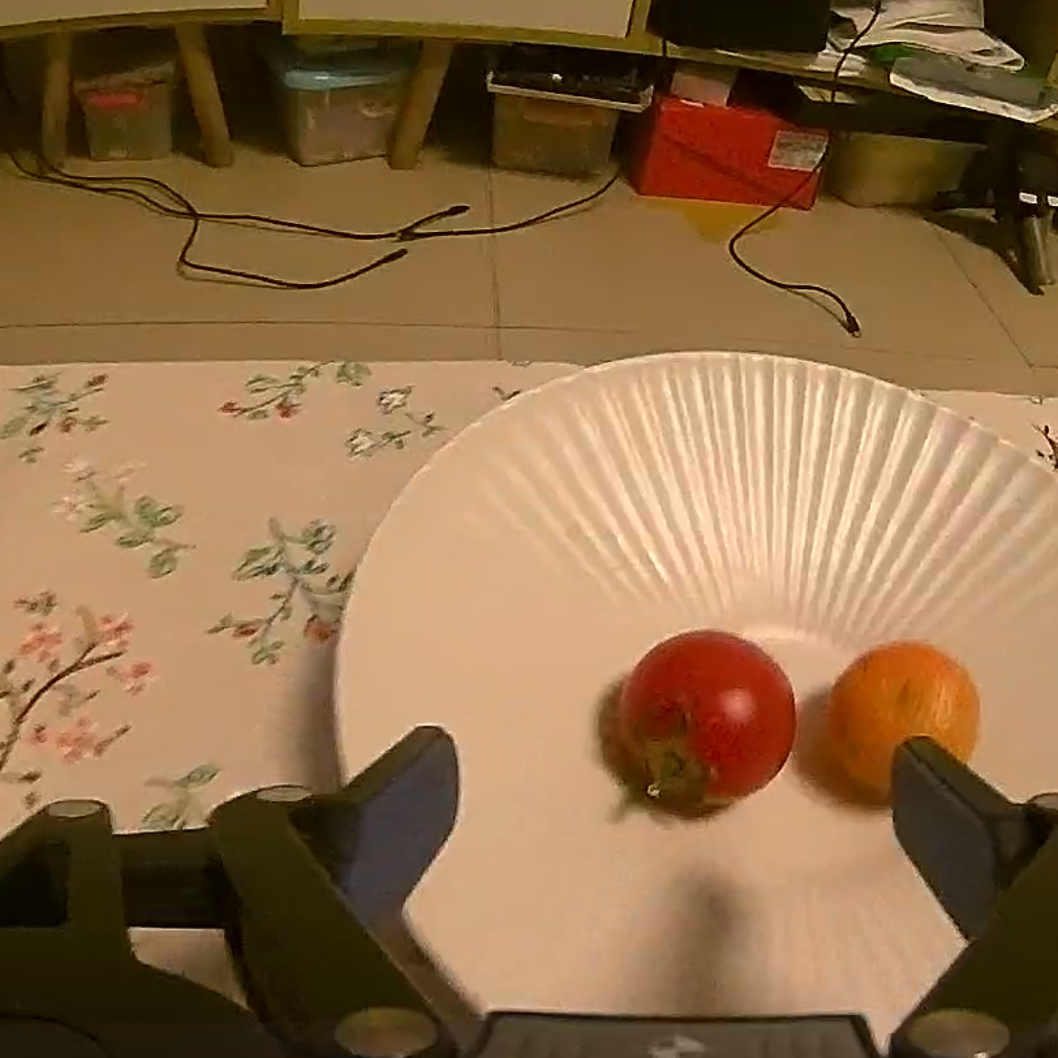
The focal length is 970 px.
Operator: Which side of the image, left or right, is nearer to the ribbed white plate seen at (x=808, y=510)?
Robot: right
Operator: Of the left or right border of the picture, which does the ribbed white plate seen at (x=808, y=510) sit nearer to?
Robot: right
